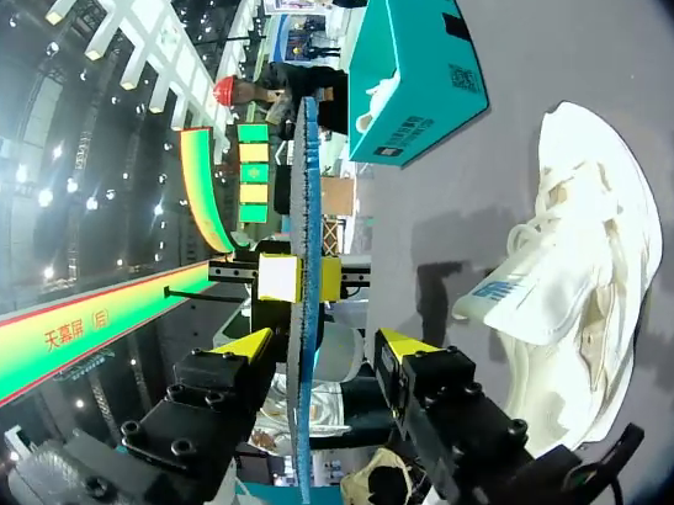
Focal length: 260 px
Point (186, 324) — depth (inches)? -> 261.1 inches.
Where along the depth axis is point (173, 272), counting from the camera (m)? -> 6.434 meters.
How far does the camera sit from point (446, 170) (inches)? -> 16.5 inches.
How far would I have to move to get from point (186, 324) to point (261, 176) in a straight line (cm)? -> 498.1 centimeters.
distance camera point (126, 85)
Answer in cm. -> 336.7 centimeters.
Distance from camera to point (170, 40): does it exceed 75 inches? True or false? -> True.
